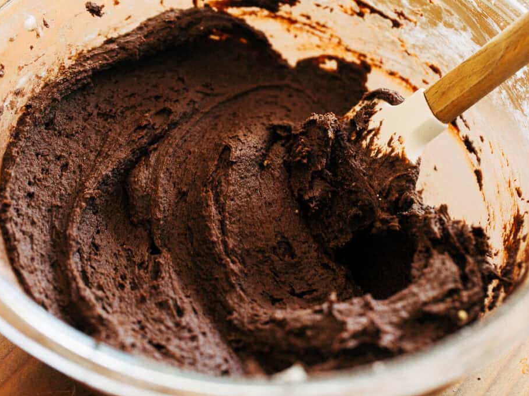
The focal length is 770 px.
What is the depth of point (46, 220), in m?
0.309
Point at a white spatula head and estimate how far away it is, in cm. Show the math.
Position in the image: (402, 126)
Edge pixels: (348, 116), (445, 124)
Size in the image = √((445 - 348)² + (124 - 116)²) = 97 px
Actual size ≈ 4.1 cm
Distance = focal length · actual size / size in the image = 770 · 4.1 / 97 = 32.5 cm
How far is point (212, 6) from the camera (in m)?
0.376
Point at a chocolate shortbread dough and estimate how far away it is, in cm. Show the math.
Position in the image: (227, 209)
Edge pixels: (12, 138), (482, 295)
Size in the image = √((482 - 12)² + (295 - 138)²) = 496 px
Actual size ≈ 20.5 cm
Distance = focal length · actual size / size in the image = 770 · 20.5 / 496 = 31.8 cm
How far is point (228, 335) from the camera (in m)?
0.287
